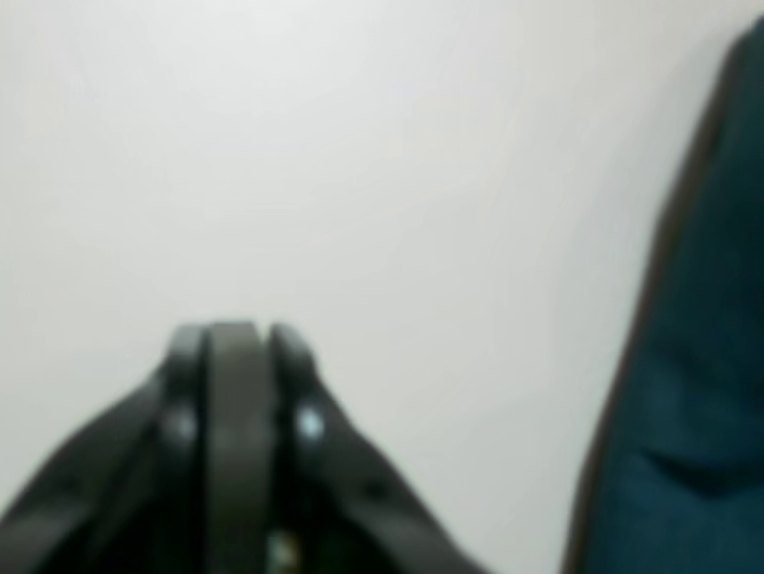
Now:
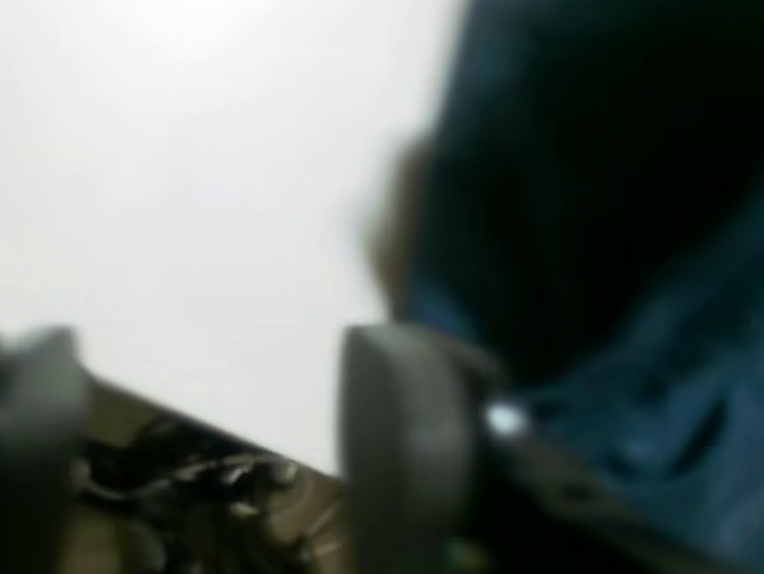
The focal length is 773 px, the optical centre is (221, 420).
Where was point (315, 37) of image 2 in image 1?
[460, 269]
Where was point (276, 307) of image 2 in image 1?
out of view
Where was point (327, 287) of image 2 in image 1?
out of view
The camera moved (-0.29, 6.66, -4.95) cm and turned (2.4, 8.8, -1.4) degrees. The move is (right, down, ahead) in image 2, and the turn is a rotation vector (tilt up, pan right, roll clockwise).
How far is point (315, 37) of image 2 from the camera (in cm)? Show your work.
Same point in image 1: (460, 269)
Lens distortion: small
With the camera's turn undone = (460, 269) rotated by (-2.4, -8.8, 1.4) degrees = (337, 311)
Shift in y = 311 - 37 = 274 px
Pixels from centre = 311 - 420 = -109 px
Depth = (focal length * move down - pixels from centre * move ahead) / shift = (773 * 6.66 - (-109) * (-4.95)) / 274 = (5148.18 - 539.55) / 274 = 4608.63 / 274 = 16.8 cm
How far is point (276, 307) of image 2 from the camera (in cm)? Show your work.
Same point in image 1: out of view, so can't triangulate
Depth by eye ≈ 17.4 cm
